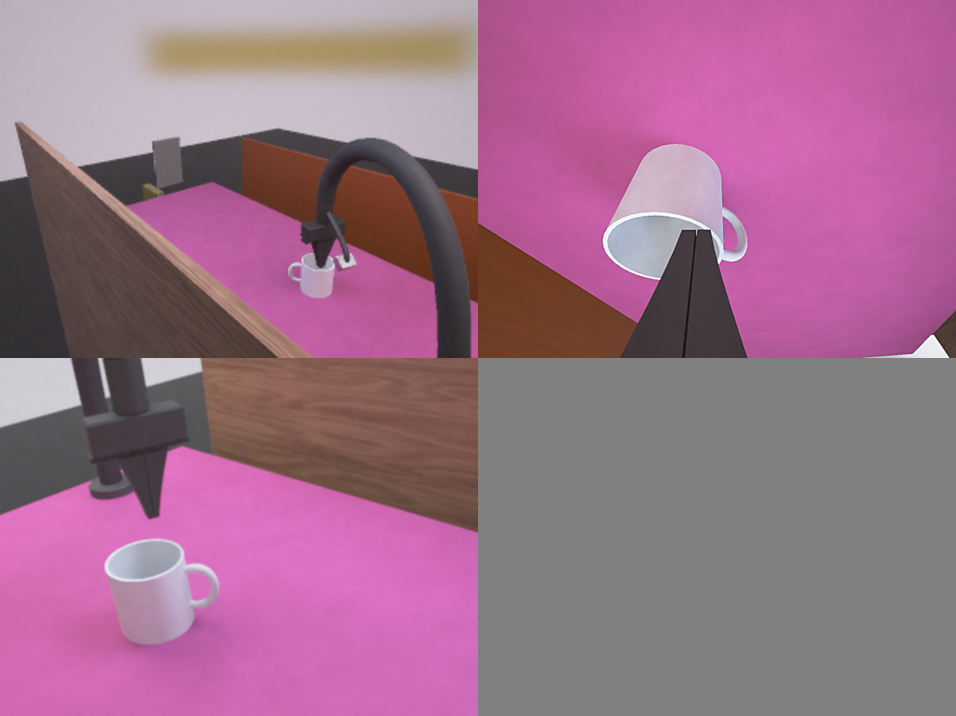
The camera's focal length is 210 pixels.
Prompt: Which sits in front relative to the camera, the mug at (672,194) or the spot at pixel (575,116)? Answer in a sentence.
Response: Of the mug at (672,194) and the spot at pixel (575,116), the shallower in depth is the mug at (672,194).

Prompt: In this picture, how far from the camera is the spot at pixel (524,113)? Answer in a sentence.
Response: The camera sees the spot at pixel (524,113) at a depth of 7.2 in.

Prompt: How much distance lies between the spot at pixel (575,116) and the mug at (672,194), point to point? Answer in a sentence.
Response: The Euclidean distance from the spot at pixel (575,116) to the mug at (672,194) measures 4.8 in.

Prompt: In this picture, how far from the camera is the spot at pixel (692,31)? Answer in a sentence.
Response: From where the picture was taken, the spot at pixel (692,31) is about 5.8 in away.

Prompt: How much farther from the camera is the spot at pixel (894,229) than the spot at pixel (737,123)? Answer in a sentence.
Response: Taking the spot at pixel (737,123) as the reference, the spot at pixel (894,229) is farther away by 3.8 in.

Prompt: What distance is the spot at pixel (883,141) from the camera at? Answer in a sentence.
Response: Judging by eye, the spot at pixel (883,141) is 7.9 in from the camera.

